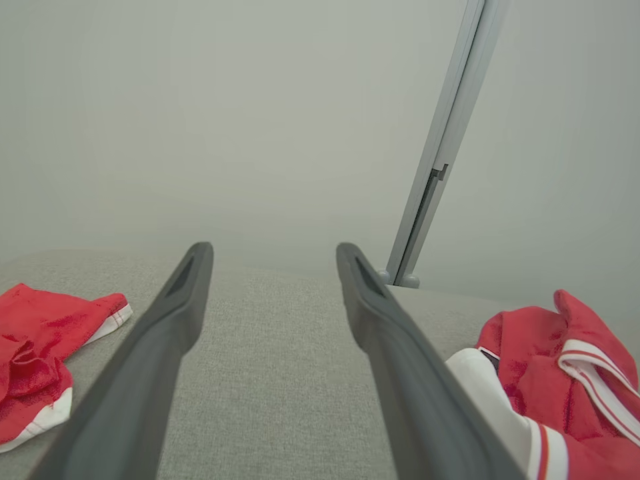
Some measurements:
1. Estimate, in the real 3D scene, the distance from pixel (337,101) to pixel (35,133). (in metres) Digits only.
0.618
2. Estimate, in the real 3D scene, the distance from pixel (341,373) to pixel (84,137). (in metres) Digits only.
0.674
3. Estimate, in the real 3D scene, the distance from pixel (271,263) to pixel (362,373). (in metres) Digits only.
0.484
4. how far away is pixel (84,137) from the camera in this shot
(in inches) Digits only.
23.8
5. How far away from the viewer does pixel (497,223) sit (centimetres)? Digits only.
74.2
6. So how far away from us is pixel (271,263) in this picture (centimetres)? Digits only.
75.1
